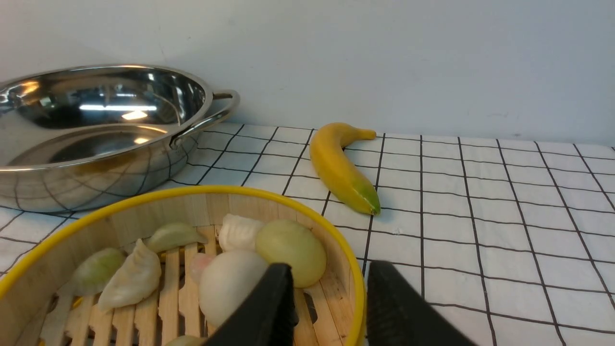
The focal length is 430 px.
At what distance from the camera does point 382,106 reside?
22.88 inches

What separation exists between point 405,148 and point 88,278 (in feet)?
1.27

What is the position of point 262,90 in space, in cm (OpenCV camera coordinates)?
(-7.4, -12.3, 59.1)

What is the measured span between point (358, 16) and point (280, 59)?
0.370 ft

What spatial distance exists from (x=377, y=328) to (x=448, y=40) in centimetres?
48.8

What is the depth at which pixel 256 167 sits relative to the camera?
0.51 metres

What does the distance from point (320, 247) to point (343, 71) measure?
1.031 ft

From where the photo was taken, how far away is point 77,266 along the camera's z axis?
0.32 meters

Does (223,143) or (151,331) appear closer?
(151,331)

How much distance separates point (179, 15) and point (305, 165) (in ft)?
0.82

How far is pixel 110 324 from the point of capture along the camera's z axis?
0.29 meters

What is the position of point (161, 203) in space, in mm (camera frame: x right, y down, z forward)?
(-126, 18, 354)

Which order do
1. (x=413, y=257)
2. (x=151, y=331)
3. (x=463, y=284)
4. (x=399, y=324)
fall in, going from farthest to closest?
(x=413, y=257) → (x=463, y=284) → (x=151, y=331) → (x=399, y=324)

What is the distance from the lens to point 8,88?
1.712ft

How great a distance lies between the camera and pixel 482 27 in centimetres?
51.0

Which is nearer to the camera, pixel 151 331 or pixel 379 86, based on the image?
pixel 151 331

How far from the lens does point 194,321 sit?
0.961 ft

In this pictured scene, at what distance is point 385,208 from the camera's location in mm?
446

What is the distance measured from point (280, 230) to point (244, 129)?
0.32m

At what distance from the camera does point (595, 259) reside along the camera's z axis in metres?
0.38

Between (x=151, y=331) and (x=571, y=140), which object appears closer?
(x=151, y=331)

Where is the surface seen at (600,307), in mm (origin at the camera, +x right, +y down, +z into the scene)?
(218, 98, 336)

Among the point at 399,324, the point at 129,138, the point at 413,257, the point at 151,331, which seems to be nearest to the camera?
the point at 399,324
